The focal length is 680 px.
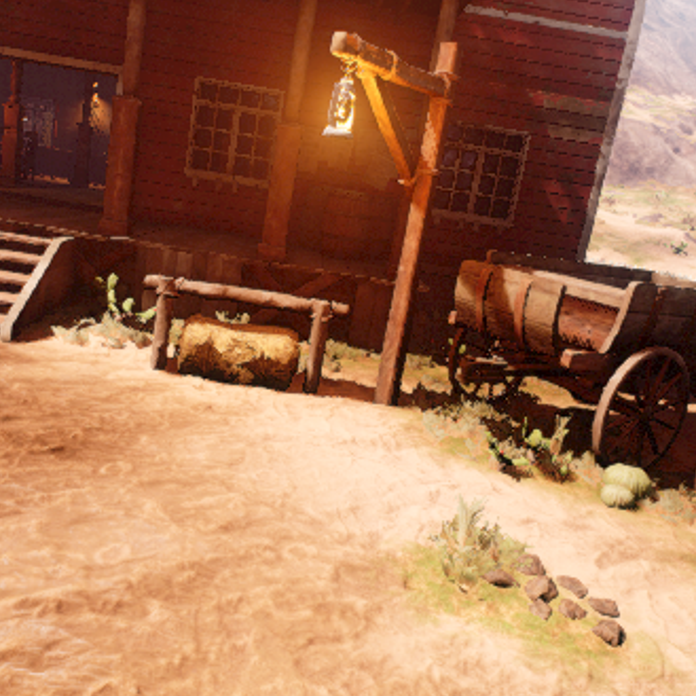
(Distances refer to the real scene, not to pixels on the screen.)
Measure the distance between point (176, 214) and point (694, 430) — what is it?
8.03 m

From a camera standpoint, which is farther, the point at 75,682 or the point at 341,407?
the point at 341,407

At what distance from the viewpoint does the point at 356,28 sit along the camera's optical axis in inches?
410

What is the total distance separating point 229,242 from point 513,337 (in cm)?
516

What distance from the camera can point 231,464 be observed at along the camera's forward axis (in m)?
4.76

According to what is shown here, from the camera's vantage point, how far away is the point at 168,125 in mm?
10599

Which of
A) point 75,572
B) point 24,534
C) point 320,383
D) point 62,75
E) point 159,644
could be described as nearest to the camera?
point 159,644

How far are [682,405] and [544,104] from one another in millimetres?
6483

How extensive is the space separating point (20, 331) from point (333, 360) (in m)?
3.42

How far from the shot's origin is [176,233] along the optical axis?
31.5ft

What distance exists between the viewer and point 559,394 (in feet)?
27.5

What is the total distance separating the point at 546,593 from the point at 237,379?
3.65 m

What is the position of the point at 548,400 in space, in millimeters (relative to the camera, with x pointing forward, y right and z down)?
(7981, 2307, 603)

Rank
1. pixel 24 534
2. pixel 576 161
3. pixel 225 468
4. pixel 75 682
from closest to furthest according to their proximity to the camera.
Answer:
pixel 75 682, pixel 24 534, pixel 225 468, pixel 576 161

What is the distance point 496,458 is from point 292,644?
9.41 ft

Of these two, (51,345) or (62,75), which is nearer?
(51,345)

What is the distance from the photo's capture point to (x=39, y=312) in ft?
23.8

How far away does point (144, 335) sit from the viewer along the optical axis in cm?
743

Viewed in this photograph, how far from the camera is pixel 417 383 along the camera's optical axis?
23.4ft

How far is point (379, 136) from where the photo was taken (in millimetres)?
10819

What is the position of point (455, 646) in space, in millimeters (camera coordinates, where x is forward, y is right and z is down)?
(3217, 493, 1382)

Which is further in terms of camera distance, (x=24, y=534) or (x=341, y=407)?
(x=341, y=407)

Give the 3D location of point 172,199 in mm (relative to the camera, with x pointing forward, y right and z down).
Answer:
(10884, -2893, -2431)
